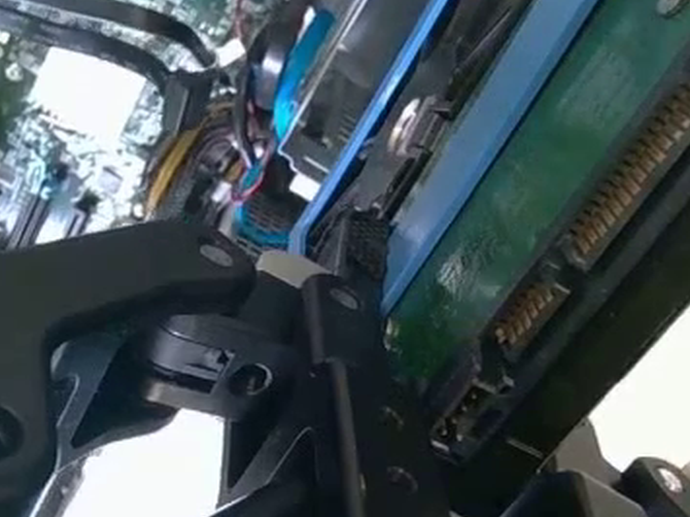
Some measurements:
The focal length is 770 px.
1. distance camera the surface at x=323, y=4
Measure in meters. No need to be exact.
Maybe 0.29 meters.
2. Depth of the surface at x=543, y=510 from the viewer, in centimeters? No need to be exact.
10 centimeters or so.
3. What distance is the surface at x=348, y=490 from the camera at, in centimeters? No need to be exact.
Maybe 8 centimeters.
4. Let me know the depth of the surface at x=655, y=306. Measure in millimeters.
The camera is 94 millimeters from the surface at x=655, y=306.
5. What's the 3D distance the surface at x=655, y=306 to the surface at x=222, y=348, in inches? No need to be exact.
Around 2 inches, point to point.
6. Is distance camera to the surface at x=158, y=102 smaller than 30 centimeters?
No
